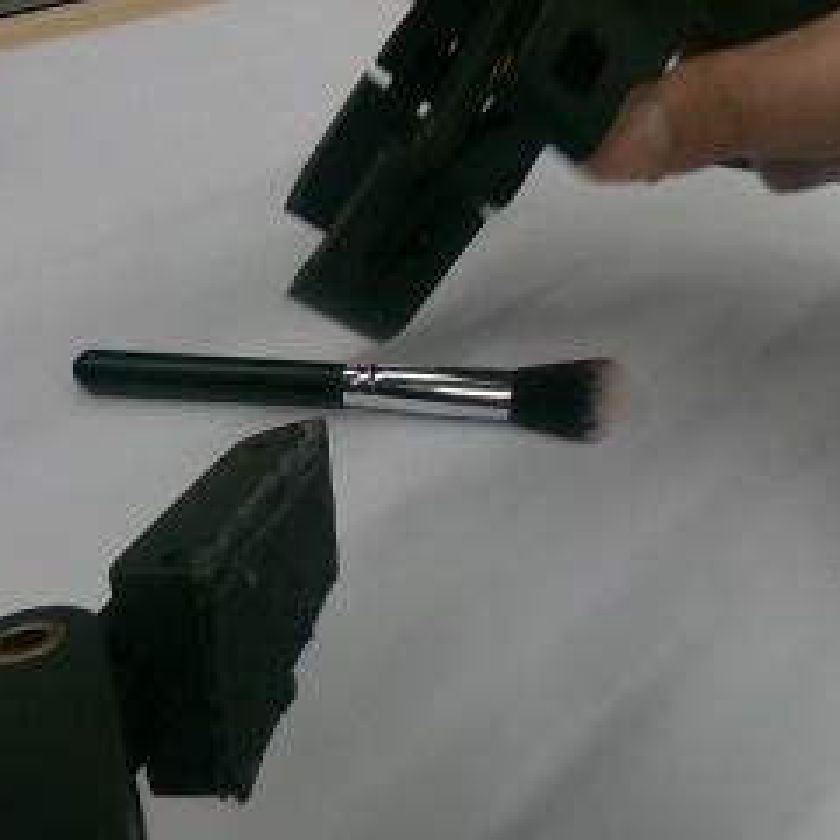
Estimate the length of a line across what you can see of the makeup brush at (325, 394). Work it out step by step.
Real span ≈ 14.8 cm
Endpoints: (88, 389), (620, 401)
Span in pixels = sqrt((620 - 88)^2 + (401 - 389)^2) = 532 px
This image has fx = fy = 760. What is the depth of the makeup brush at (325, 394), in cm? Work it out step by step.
Distance from the camera = focal length * real span / span in pixels = 760 * 14.8 / 532 = 21.1 cm
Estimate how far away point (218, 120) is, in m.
0.32
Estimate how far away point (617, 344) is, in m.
0.24
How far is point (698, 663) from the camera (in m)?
0.17
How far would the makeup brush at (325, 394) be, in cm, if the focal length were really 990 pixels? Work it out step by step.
Distance from the camera = focal length * real span / span in pixels = 990 * 14.8 / 532 = 27.5 cm
